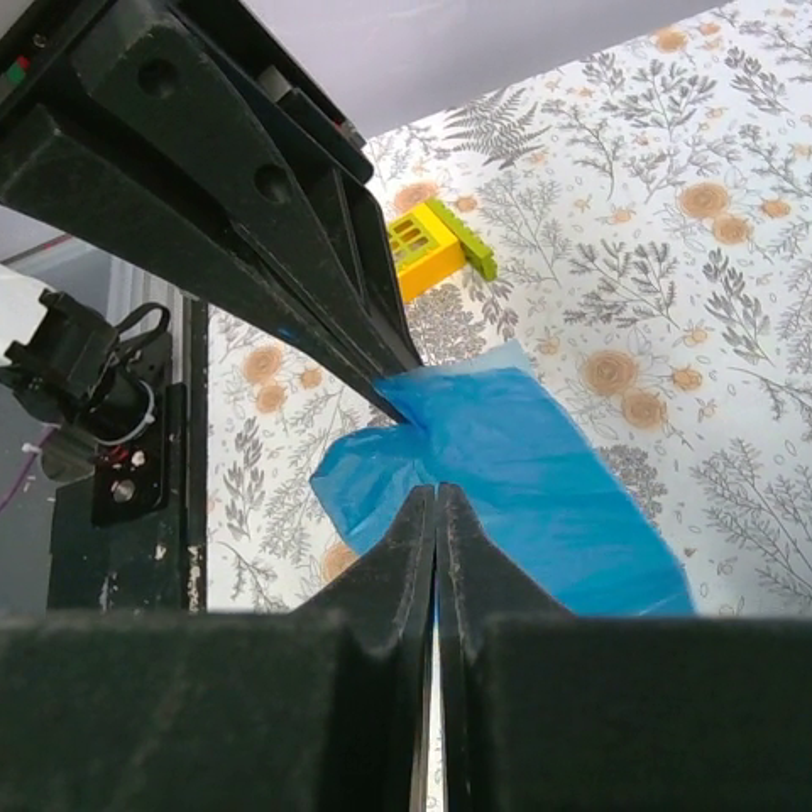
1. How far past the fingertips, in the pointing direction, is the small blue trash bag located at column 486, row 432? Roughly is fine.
Estimated 3cm.
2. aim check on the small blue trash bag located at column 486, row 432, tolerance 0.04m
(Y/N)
Y
